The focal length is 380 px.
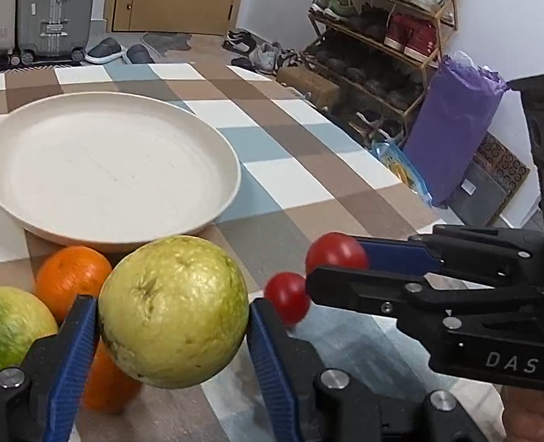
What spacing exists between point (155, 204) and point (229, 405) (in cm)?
17.1

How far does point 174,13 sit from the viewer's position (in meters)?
2.292

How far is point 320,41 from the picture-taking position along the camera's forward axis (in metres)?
1.948

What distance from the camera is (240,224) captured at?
321 mm

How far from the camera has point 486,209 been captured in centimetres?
159.6

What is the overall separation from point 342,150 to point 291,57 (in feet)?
6.266

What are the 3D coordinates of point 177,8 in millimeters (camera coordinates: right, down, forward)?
(-575, -1467, 2273)

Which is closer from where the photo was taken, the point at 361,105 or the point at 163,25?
the point at 361,105

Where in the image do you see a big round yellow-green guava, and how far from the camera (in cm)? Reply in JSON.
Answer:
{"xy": [174, 311], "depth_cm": 9.9}

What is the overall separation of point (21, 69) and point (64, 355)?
2.024 metres

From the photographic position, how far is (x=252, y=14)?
100.67 inches

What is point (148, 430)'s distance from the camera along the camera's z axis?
17.2cm

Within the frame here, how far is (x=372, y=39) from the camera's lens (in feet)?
5.435

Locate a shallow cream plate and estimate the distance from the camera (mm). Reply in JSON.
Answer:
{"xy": [10, 184], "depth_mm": 253}

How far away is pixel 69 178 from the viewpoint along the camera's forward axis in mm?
285

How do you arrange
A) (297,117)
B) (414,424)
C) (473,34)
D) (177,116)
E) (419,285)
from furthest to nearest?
(473,34)
(297,117)
(177,116)
(419,285)
(414,424)

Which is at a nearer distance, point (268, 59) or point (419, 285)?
point (419, 285)

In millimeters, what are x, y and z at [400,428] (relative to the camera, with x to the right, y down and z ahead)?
(31, 45, 72)

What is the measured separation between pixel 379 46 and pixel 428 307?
1754 mm
